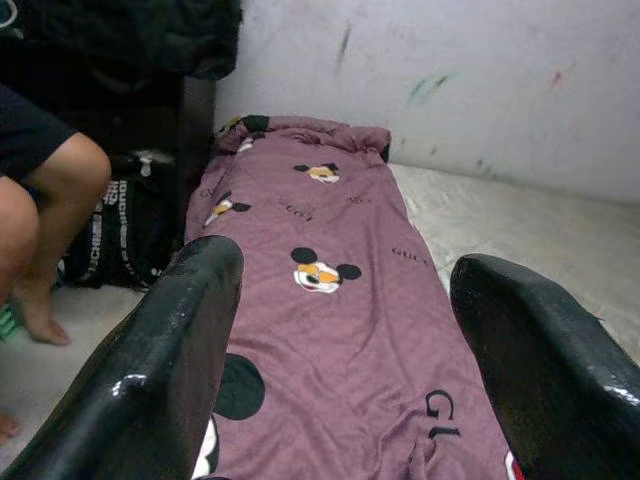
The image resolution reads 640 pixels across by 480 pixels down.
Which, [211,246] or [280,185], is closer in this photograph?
[211,246]

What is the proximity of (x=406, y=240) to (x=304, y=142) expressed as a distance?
0.56m

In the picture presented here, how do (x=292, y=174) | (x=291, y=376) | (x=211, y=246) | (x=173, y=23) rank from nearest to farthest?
(x=211, y=246) < (x=291, y=376) < (x=173, y=23) < (x=292, y=174)

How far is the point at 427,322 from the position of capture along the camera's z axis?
66.3 cm

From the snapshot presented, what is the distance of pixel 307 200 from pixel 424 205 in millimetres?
385

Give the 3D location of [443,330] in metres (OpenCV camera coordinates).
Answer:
(0.196, 0.145, 0.654)

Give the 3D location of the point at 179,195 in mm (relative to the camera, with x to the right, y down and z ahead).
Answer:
(-401, -126, 1144)

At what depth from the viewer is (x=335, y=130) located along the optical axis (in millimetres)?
1325

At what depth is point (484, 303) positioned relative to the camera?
3.43 inches

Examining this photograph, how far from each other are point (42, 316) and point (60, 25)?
64.7cm

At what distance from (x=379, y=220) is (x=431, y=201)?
321 millimetres

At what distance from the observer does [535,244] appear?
3.590ft

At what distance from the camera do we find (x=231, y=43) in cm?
99.1

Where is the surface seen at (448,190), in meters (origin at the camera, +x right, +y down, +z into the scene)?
(0.415, -0.164, 1.332)

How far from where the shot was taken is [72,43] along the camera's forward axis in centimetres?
88.7

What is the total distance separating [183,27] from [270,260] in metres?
0.57

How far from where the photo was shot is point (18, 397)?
869 millimetres

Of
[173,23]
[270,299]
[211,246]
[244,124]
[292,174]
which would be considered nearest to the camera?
[211,246]

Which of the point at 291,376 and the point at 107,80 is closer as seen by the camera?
the point at 291,376

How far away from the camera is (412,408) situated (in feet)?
1.66

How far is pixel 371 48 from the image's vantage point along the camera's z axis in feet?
4.25

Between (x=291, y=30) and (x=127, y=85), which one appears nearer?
(x=127, y=85)

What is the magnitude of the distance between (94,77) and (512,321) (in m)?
1.08
